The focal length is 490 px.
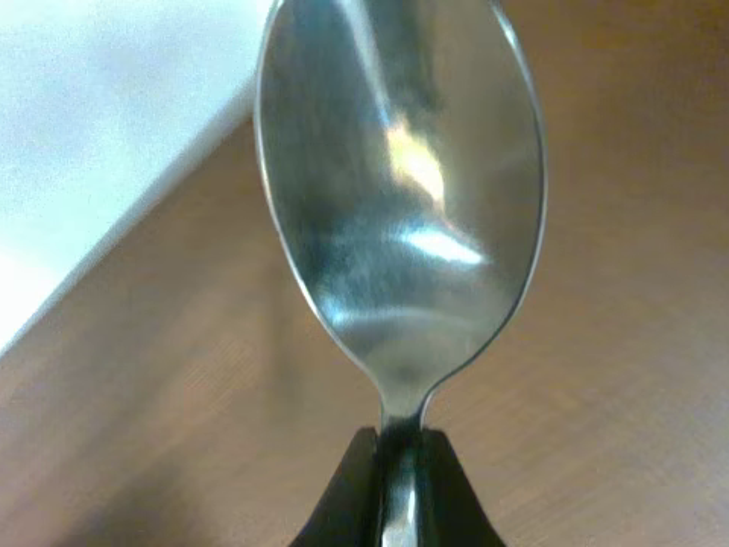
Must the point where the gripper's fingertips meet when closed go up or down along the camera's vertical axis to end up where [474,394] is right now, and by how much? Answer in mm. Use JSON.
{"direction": "down", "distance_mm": 28}

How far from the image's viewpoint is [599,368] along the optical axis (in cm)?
22.7

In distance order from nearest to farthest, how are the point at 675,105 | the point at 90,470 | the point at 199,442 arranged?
the point at 675,105 → the point at 199,442 → the point at 90,470

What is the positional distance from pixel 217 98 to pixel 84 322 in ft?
0.614

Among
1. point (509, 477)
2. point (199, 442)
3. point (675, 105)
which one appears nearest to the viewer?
point (675, 105)

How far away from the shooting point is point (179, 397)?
32.6 centimetres

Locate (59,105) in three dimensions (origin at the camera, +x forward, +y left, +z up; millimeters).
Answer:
(264, 157, 87)

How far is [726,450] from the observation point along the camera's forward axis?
0.675 feet

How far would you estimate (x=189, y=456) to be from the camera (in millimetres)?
322

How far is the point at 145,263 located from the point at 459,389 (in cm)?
22.6

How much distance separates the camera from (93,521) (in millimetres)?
353

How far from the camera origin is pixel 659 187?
0.719 feet

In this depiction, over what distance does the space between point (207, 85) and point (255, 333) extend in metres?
0.154

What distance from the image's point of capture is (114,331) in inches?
13.85

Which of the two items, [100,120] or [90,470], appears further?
[90,470]

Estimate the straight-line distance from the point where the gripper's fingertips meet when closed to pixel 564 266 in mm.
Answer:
172

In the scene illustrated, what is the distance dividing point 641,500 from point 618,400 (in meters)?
0.046

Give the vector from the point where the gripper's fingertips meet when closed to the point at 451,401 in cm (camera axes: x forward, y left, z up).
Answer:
(16.0, -3.9, -3.3)

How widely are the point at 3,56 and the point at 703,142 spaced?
31.9 cm

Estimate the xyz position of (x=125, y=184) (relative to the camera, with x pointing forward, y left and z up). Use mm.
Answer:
(338, 159, 59)

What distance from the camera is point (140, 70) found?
0.273 meters

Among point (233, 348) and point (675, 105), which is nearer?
point (675, 105)

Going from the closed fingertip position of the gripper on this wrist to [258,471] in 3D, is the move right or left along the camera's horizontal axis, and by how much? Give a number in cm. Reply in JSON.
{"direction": "left", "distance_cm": 6.9}

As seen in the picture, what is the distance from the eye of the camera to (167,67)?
280 millimetres

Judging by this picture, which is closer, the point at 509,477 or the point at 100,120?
the point at 509,477

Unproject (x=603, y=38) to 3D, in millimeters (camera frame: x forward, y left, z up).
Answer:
(231, -117, 114)

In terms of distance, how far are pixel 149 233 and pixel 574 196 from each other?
0.269m
